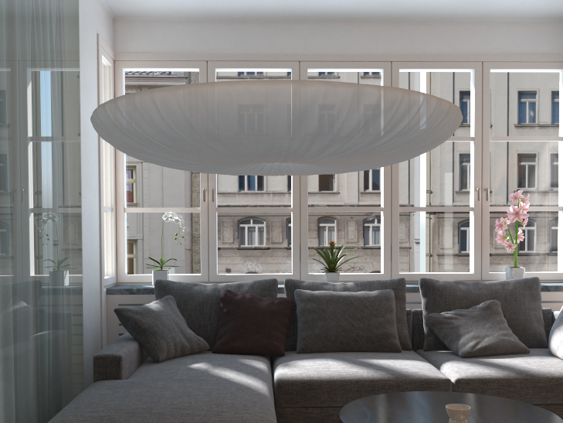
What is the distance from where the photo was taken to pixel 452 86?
54.7 metres

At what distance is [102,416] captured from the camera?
277 cm

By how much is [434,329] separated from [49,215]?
242 centimetres

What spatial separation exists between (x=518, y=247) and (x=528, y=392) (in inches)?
2009

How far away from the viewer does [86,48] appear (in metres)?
4.36

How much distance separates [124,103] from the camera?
7.53 ft

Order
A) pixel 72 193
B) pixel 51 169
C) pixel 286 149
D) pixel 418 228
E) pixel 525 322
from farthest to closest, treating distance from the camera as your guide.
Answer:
pixel 418 228 → pixel 525 322 → pixel 72 193 → pixel 51 169 → pixel 286 149

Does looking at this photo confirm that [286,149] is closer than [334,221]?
Yes

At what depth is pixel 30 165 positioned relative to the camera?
10.7 feet

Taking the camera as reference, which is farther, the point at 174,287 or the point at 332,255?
the point at 332,255

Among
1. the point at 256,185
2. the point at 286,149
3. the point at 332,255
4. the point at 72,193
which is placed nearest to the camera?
the point at 286,149

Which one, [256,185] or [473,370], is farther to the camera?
[256,185]

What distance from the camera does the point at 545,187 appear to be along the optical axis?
169 feet

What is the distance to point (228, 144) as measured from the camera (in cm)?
232

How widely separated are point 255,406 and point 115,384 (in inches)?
32.4

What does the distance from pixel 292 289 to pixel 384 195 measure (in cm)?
115

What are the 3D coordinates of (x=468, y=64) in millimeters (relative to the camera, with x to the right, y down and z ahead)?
(1406, -1100, 5223)

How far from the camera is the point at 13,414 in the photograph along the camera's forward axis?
2.95m

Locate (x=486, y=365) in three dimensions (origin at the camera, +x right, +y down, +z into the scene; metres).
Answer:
(1.17, 0.87, 3.83)

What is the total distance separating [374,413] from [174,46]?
3429mm

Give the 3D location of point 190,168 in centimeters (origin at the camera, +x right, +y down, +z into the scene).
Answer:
(-37, -18, 280)

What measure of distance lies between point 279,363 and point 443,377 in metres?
0.95

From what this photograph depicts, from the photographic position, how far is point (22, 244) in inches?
123
